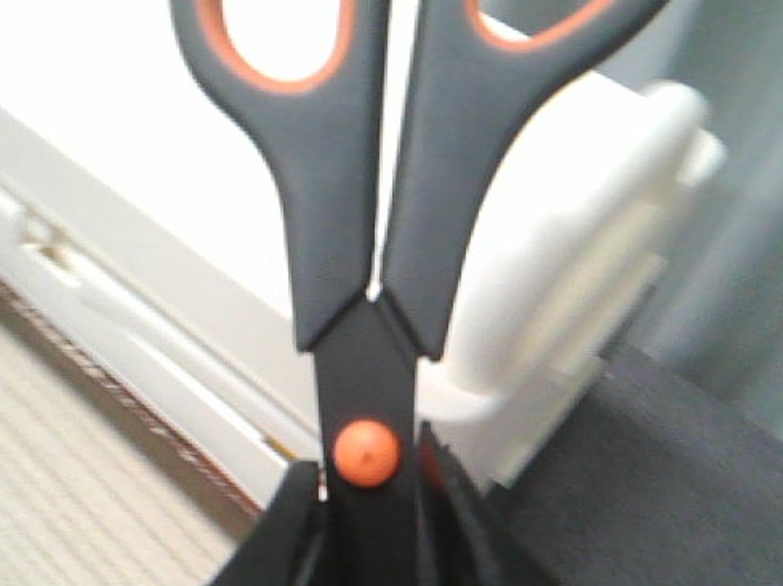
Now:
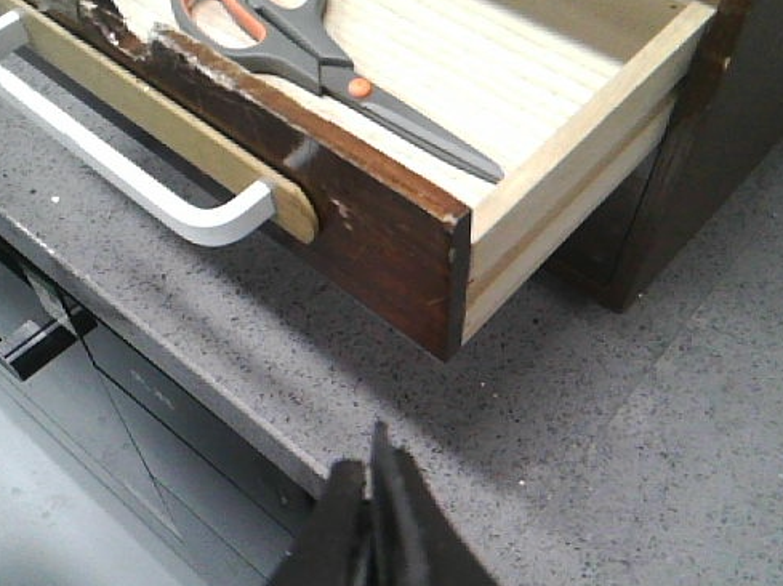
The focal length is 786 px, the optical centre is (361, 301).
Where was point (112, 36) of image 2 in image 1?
out of view
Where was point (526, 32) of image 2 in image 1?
[179, 530]
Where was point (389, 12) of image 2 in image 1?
[43, 488]
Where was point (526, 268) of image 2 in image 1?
out of view
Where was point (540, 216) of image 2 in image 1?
out of view
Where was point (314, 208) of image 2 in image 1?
out of view
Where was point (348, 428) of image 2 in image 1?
out of view
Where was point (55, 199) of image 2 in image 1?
out of view
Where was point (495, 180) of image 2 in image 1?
out of view
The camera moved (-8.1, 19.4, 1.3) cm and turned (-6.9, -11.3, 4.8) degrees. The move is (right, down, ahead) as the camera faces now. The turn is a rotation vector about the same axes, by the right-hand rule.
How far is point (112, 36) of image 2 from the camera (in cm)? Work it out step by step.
Same point in image 1: out of view, so can't triangulate
Depth ≈ 30.1 cm
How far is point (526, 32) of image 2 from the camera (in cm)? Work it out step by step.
Same point in image 1: (179, 530)
Lens distortion: small
With the camera's turn undone = (179, 530) rotated by (6.9, 11.3, -4.8) degrees = (355, 433)
Parallax in y = 433 - 32 = 401 px
Pixels from centre = 433 - 301 = 132 px
Depth = (focal length * move down - pixels from centre * move ahead) / parallax = (786 * 19.4 - 132 * 1.3) / 401 = (15248.4 - 171.6) / 401 = 15076.8 / 401 = 37.6 cm
